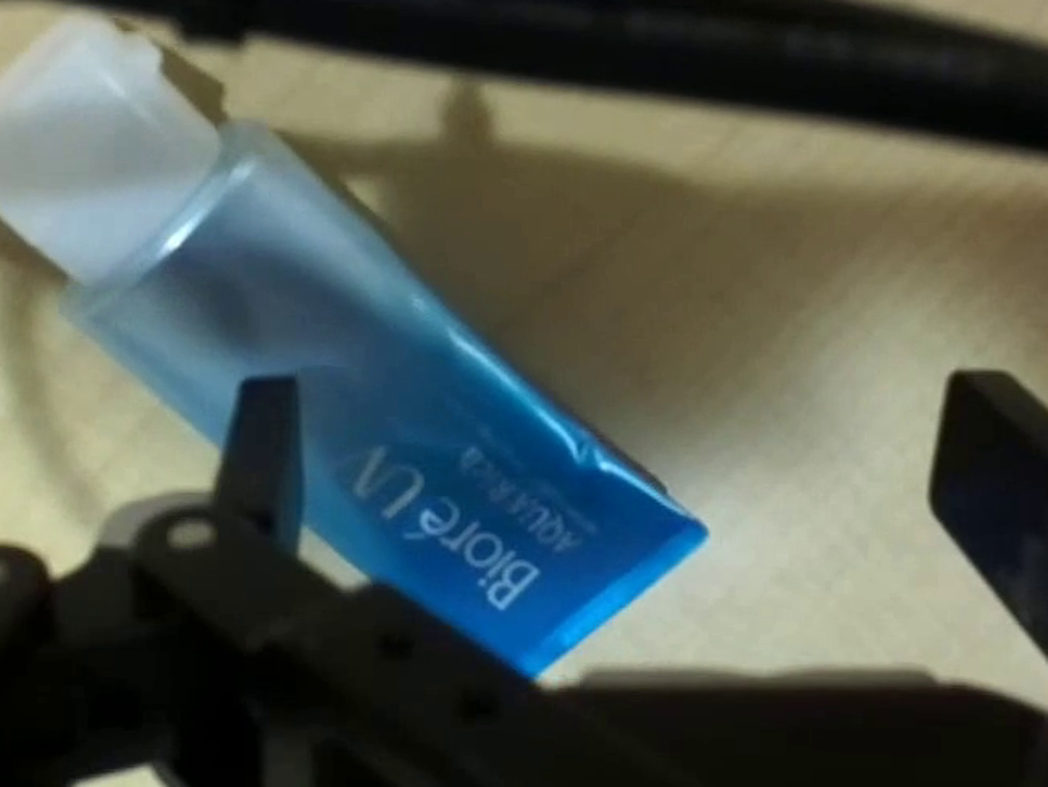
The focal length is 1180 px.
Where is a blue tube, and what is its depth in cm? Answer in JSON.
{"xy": [385, 351], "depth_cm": 18.5}
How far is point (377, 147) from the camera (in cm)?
19.7
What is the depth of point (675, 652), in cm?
25.0
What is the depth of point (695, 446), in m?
0.234
